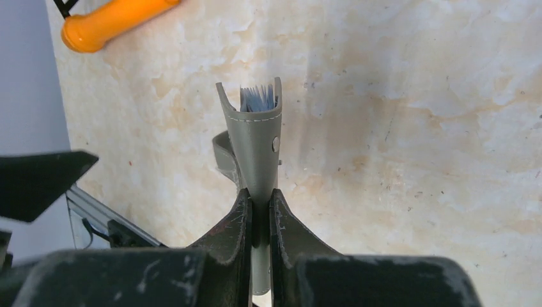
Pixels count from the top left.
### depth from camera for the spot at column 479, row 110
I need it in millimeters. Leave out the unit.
169

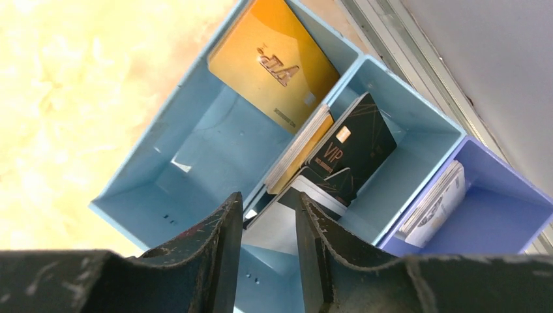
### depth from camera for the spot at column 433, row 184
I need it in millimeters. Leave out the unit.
170

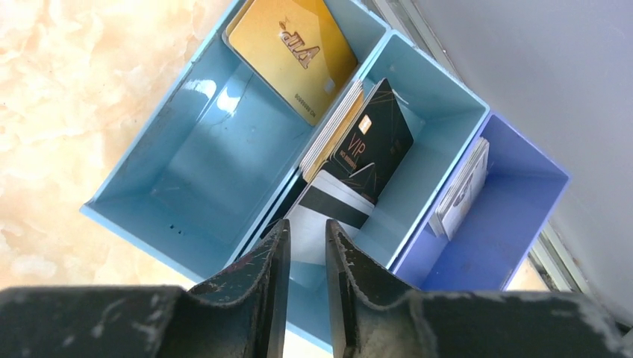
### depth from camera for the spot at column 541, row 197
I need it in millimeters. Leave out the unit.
208

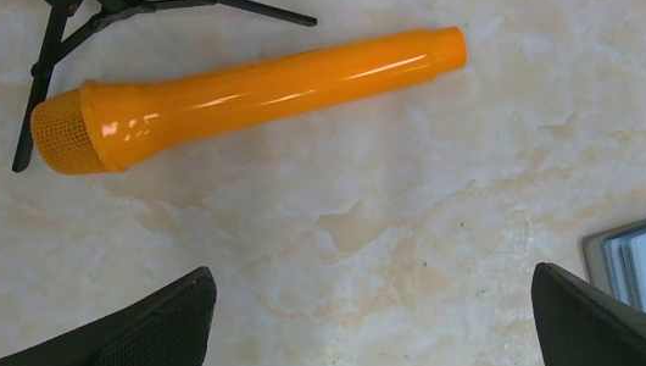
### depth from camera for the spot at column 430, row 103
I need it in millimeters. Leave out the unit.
323

